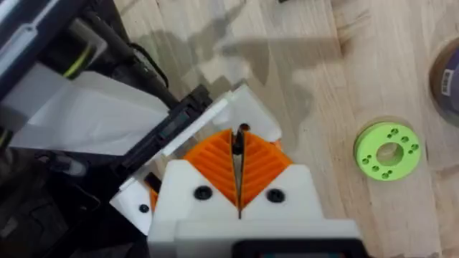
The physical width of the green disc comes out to 8.9 cm.
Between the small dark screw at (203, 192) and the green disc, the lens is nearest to the small dark screw.
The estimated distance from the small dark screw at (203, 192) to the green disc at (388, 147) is 35.5 cm.
